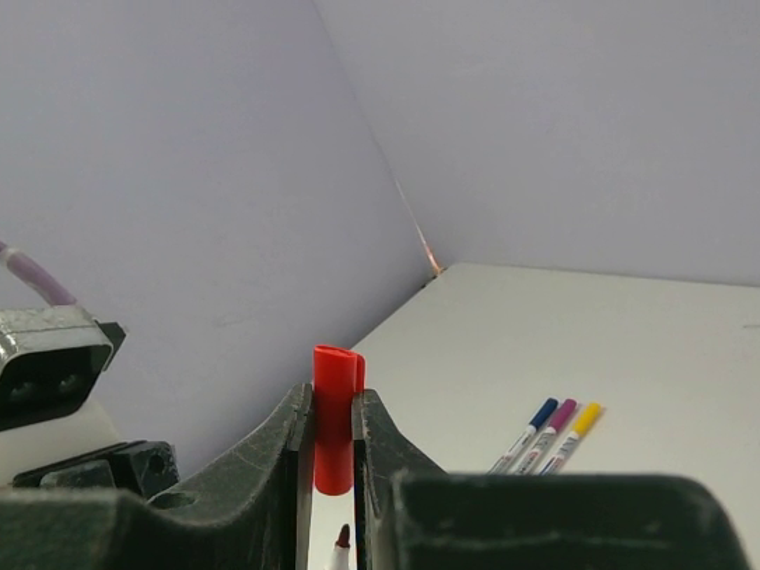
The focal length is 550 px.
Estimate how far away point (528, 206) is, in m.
0.771
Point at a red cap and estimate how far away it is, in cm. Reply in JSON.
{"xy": [338, 364], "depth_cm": 13.7}
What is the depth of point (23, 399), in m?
0.195
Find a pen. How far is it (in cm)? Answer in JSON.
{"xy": [549, 406], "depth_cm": 57.4}
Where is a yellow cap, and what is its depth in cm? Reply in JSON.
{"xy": [587, 419], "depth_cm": 54.1}
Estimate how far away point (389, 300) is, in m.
0.973
